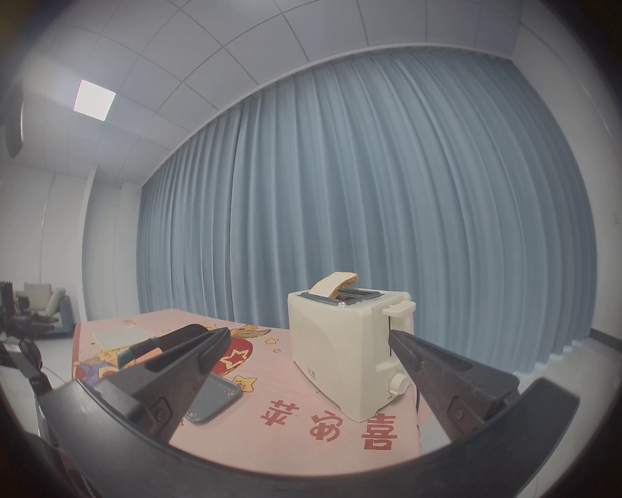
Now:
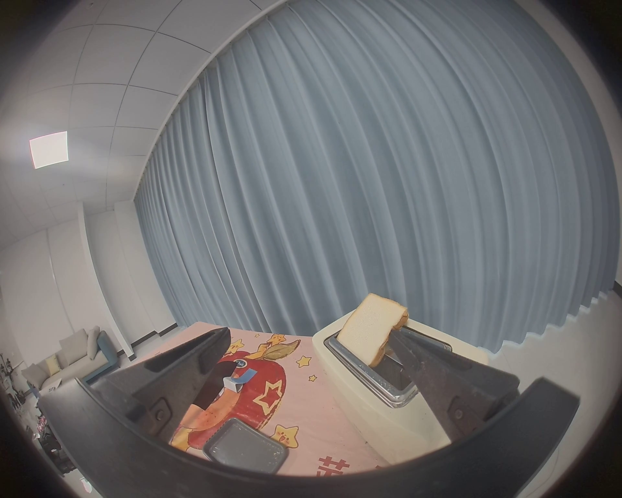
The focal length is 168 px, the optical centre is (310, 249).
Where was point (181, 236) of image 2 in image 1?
[178, 233]
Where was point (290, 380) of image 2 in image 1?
[256, 350]
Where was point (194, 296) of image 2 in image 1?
[169, 295]
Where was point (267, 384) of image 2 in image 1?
[234, 351]
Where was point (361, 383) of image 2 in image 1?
[319, 302]
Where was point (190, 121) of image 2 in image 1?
[222, 136]
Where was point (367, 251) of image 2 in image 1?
hidden
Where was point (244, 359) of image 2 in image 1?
hidden
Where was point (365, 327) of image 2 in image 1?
[328, 283]
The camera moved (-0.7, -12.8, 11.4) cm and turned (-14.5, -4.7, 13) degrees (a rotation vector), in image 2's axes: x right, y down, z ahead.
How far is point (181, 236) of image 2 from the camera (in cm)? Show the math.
Match in image 1: (178, 233)
Lens distortion: too large to triangulate
Estimated depth ≈ 163.2 cm
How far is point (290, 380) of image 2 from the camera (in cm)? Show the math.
Match in image 1: (256, 350)
Lens distortion: too large to triangulate
Estimated depth ≈ 32.9 cm
